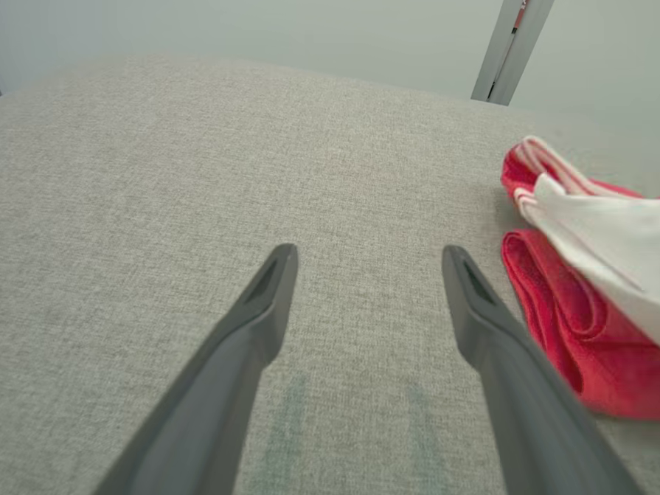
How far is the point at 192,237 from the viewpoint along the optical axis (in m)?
0.190

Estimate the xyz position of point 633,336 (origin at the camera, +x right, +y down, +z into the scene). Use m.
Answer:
(0.128, 0.038, 0.139)

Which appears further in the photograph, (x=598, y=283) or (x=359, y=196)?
(x=359, y=196)

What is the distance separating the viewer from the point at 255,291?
0.092 meters

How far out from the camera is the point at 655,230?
139 mm

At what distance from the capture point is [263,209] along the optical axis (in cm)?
20.8

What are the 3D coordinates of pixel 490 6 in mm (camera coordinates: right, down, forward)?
(255, -385, 531)

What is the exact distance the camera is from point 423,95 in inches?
13.95

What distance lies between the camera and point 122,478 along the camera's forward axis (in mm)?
55

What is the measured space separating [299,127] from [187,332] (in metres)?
0.179

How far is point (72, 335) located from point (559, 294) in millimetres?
211

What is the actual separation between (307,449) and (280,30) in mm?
653

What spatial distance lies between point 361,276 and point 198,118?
18.5 centimetres

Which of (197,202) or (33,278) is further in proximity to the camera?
(197,202)

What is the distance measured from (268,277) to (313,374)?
7.0 centimetres

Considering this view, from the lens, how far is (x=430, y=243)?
0.652 ft

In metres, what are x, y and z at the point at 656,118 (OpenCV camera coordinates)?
(0.617, -0.244, 0.604)

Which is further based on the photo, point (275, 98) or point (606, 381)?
point (275, 98)

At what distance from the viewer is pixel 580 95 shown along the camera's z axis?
601mm

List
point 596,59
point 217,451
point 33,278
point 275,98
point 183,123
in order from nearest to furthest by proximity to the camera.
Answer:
point 217,451, point 33,278, point 183,123, point 275,98, point 596,59

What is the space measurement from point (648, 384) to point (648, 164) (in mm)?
249

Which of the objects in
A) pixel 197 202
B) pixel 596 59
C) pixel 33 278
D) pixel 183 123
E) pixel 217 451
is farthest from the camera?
pixel 596 59

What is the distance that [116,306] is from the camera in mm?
162
